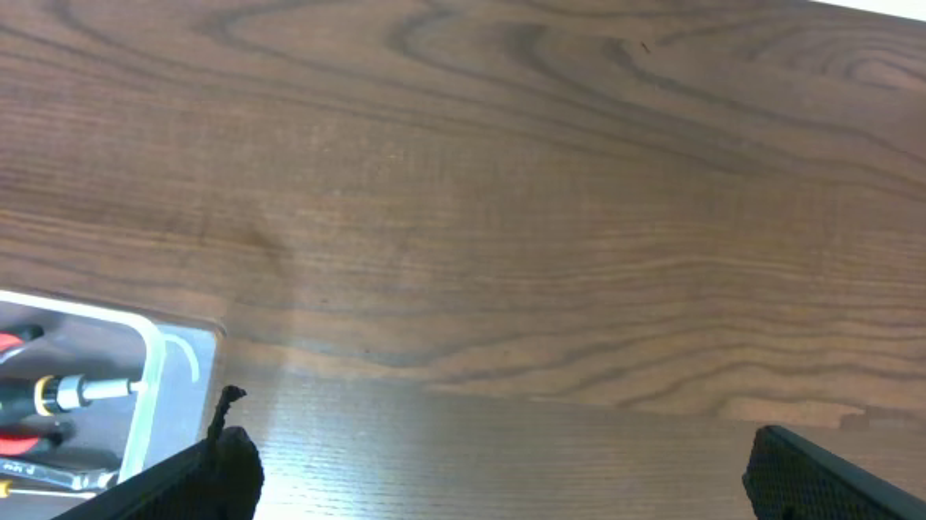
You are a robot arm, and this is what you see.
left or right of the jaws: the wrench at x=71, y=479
left
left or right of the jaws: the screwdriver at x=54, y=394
left
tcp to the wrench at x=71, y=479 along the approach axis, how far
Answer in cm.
18.0 cm
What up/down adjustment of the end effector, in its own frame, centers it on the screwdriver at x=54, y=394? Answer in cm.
down 13.8 cm
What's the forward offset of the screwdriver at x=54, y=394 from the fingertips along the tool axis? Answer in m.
0.202 m
